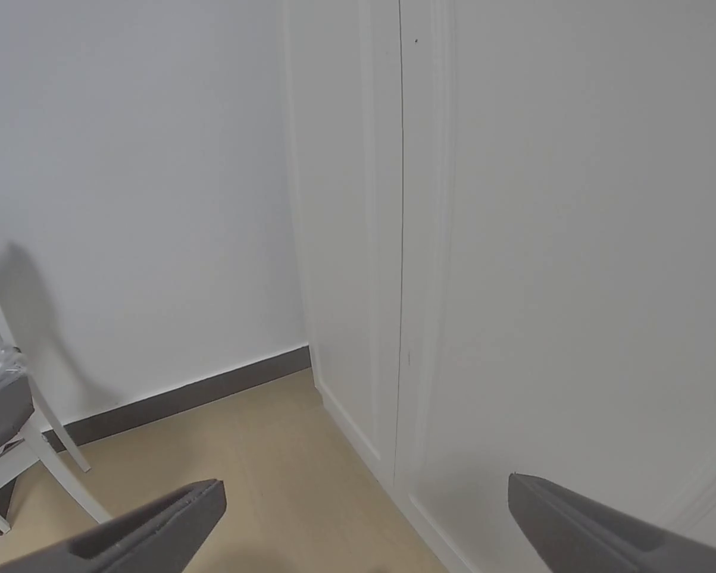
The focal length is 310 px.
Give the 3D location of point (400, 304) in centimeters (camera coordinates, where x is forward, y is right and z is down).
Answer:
(37.6, 5.2, 2.1)

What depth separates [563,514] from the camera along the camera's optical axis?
0.05 meters

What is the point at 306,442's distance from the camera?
760 millimetres

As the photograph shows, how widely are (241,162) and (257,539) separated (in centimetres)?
89.9

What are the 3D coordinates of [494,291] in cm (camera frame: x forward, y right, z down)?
(24.7, 11.5, 0.2)

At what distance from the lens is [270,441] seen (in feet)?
2.50

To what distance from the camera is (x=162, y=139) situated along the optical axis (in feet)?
2.11

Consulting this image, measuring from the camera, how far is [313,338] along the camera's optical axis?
74.0cm

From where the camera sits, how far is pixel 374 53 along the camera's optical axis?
304 millimetres

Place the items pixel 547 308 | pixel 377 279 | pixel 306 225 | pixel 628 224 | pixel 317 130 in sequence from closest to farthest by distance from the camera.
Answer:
pixel 628 224 → pixel 547 308 → pixel 377 279 → pixel 317 130 → pixel 306 225

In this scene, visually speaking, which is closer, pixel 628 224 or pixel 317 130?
pixel 628 224

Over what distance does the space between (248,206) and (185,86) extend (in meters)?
0.35

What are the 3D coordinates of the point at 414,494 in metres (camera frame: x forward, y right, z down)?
(0.455, 0.099, 0.358)

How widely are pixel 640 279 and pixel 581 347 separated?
64mm

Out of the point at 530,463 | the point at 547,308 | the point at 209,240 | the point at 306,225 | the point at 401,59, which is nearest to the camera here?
the point at 547,308

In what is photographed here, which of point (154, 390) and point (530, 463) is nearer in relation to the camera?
point (530, 463)

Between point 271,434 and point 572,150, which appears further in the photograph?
point 271,434

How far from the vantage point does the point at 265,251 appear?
86.8 cm

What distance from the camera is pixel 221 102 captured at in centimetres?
68.2

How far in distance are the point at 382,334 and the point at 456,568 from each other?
44.1 centimetres

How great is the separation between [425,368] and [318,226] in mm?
322

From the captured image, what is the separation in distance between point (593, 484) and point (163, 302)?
36.84 inches

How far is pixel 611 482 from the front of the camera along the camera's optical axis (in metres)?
0.16
